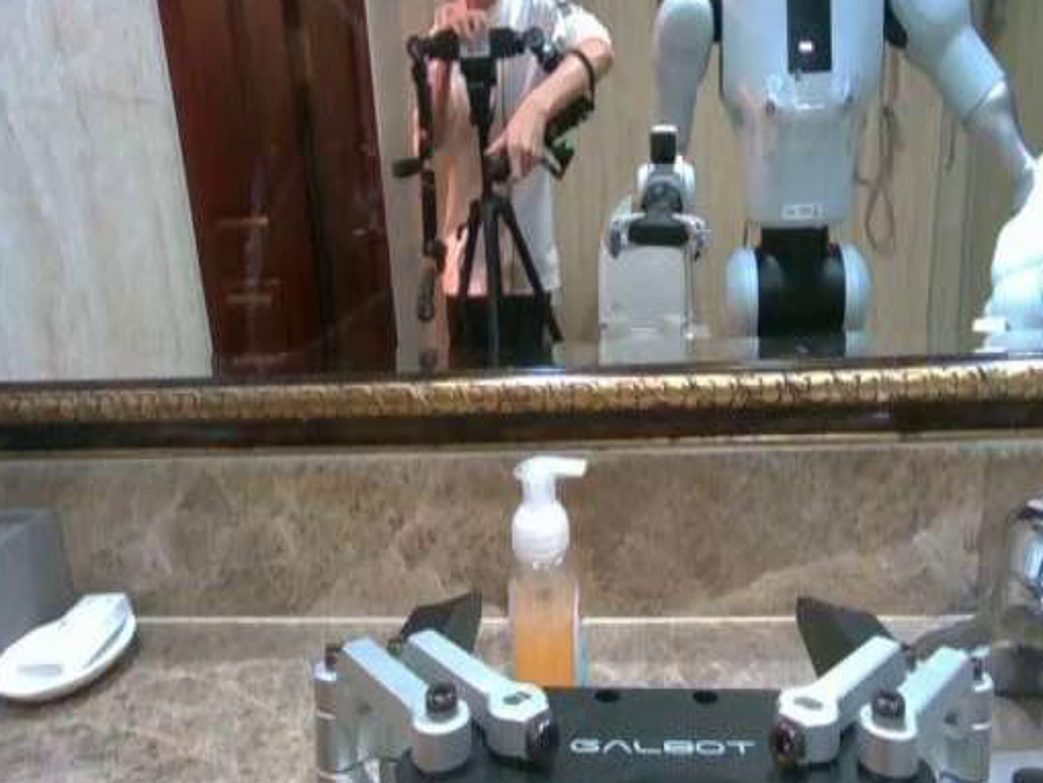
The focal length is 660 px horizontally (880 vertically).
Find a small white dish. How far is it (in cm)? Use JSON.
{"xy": [62, 644], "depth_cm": 56.5}
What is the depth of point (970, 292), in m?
2.48
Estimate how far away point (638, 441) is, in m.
0.57
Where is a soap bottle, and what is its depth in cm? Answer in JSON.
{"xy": [544, 581], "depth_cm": 47.2}
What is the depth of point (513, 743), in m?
0.12
